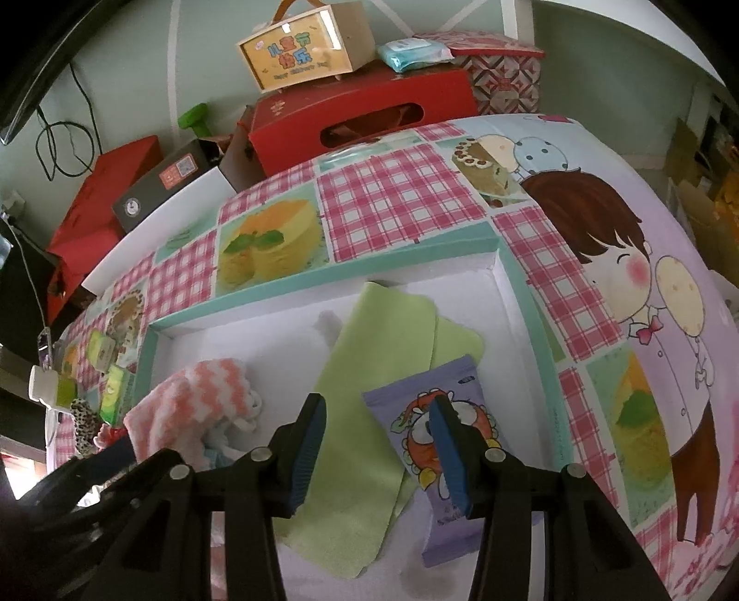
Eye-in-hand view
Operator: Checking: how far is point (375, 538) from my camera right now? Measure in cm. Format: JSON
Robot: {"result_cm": 12.0}
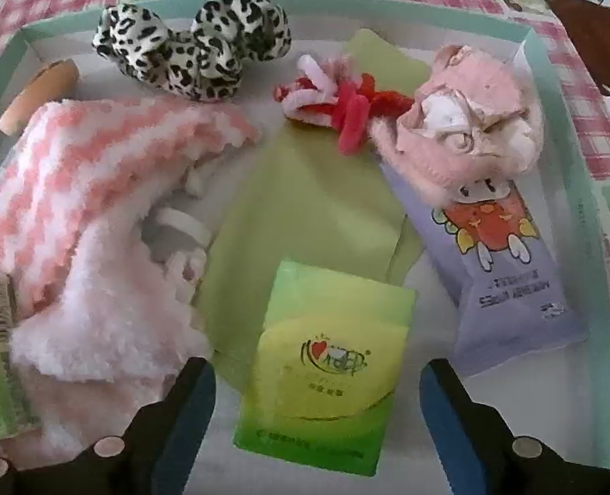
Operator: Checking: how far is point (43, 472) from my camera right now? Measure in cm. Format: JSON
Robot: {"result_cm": 6.4}
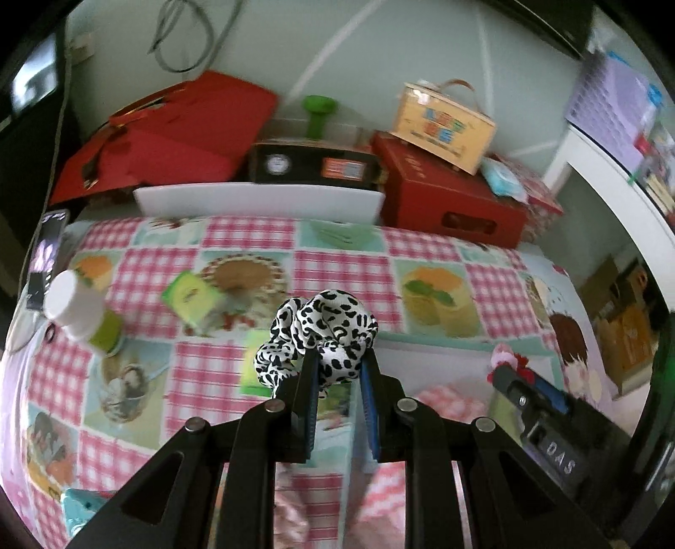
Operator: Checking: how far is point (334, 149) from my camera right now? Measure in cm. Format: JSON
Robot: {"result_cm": 32.5}
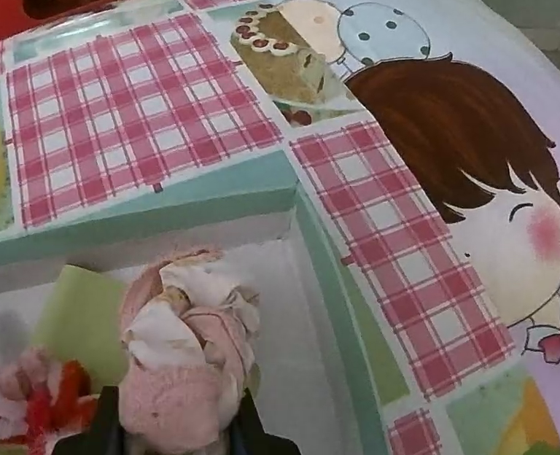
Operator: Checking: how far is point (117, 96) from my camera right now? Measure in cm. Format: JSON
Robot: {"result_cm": 21.3}
